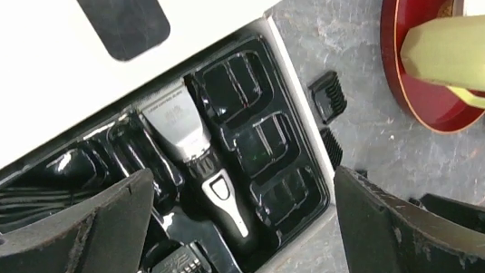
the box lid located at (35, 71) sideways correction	left: 12.0cm
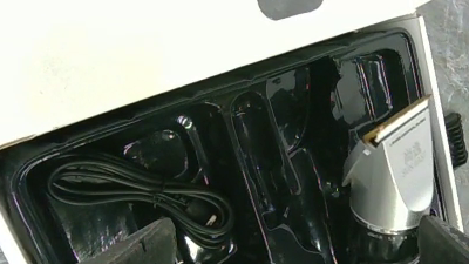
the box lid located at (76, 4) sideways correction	left: 9.3cm
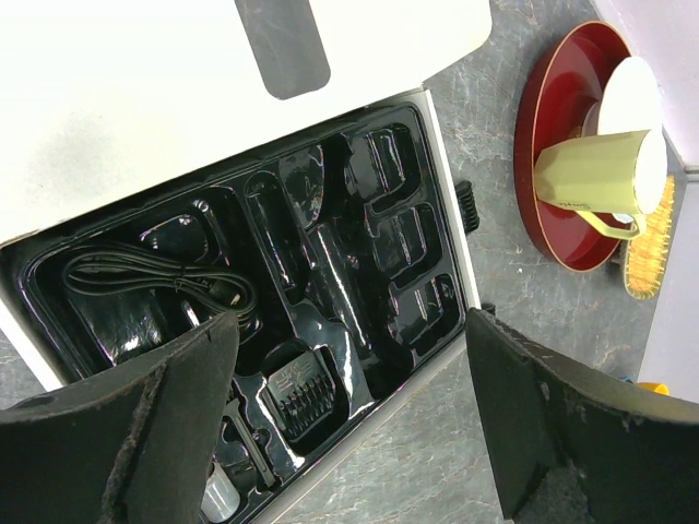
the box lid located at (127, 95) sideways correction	left: 9.8cm
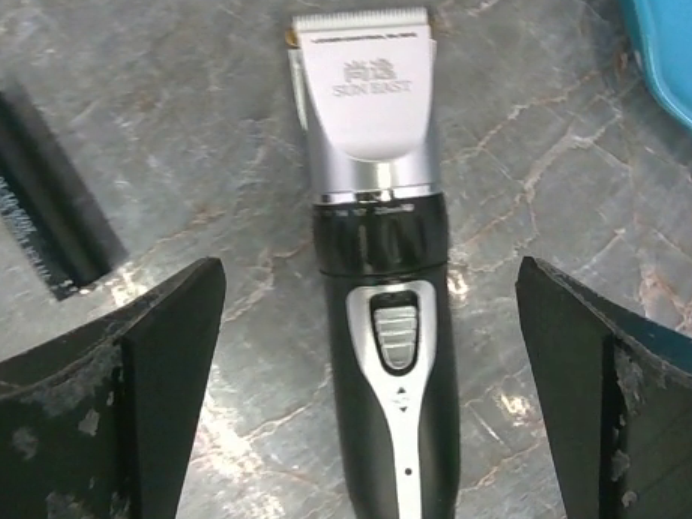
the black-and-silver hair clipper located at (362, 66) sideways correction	left: 0.2cm
